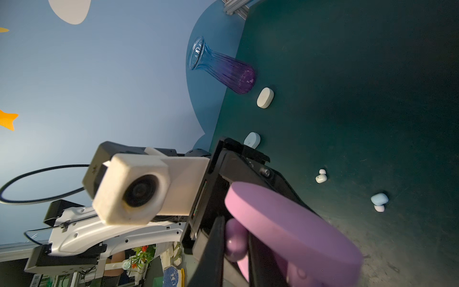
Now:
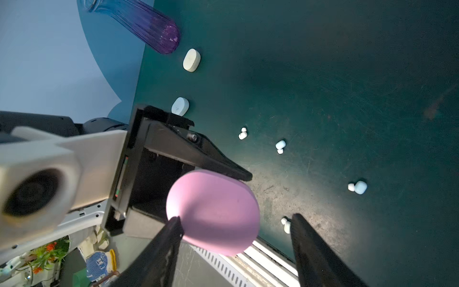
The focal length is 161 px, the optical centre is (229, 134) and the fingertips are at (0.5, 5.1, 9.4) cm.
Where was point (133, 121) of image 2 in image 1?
[214, 151]
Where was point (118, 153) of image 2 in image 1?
[201, 177]
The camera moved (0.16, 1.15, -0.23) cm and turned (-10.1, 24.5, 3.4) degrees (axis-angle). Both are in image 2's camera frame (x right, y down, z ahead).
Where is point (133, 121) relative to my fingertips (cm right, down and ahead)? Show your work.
In image 1: (214, 151)
Lens distortion: small, but non-square pixels can throw off triangulation
Depth ≈ 13.7 cm
Right of the camera = (x - centre x) · depth / focal length = (133 - 229) · 13.7 / 161 = -8.2 cm
Down from the camera = (y - centre y) · depth / focal length = (121 - 134) · 13.7 / 161 = -1.1 cm
From the fingertips = (right, down, depth) - fingertips = (-8.2, -1.1, 13.7) - (0.5, 5.1, 9.4) = (-8.7, -6.2, 4.3) cm
Is that point where the fingertips would close? no
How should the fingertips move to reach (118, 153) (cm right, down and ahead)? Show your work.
In image 1: (201, 177)
Lens distortion: small, but non-square pixels can throw off triangulation
Depth ≈ 13.2 cm
Right of the camera = (x - centre x) · depth / focal length = (118 - 229) · 13.2 / 161 = -9.1 cm
Down from the camera = (y - centre y) · depth / focal length = (153 - 134) · 13.2 / 161 = 1.6 cm
From the fingertips = (right, down, depth) - fingertips = (-9.1, 1.6, 13.2) - (0.5, 5.1, 9.4) = (-9.6, -3.5, 3.8) cm
Is that point where the fingertips would close? no
